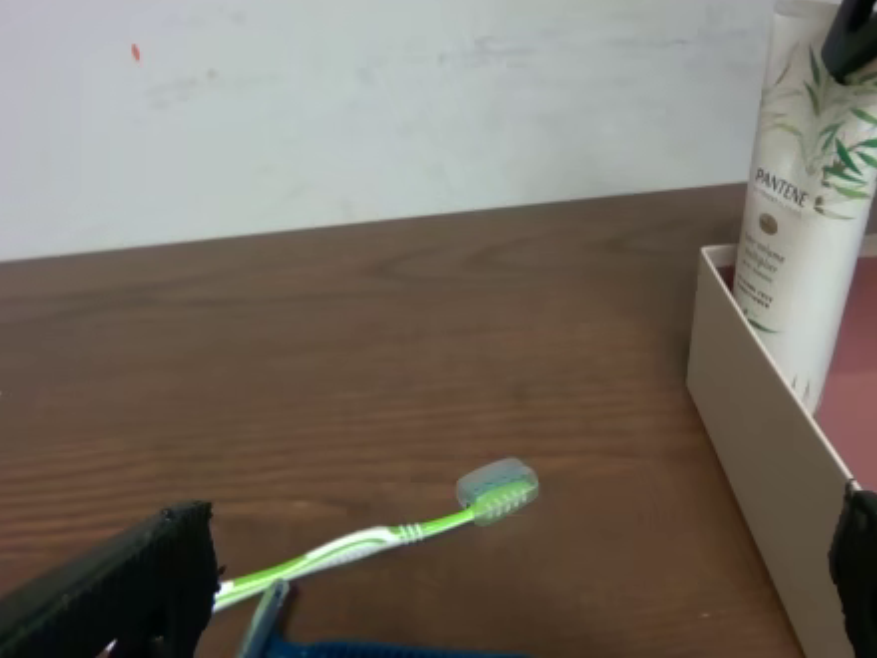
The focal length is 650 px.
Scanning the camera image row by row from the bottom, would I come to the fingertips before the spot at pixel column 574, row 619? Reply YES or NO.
NO.
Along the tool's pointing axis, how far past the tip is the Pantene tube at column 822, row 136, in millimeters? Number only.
185
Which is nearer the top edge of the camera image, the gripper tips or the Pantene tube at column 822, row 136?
The Pantene tube at column 822, row 136.
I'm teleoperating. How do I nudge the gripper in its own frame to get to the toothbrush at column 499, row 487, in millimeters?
6 left, 148 down and 172 forward
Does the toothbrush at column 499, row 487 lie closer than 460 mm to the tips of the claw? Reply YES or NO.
YES.
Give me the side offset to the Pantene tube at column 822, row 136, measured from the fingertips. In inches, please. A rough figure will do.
5 right
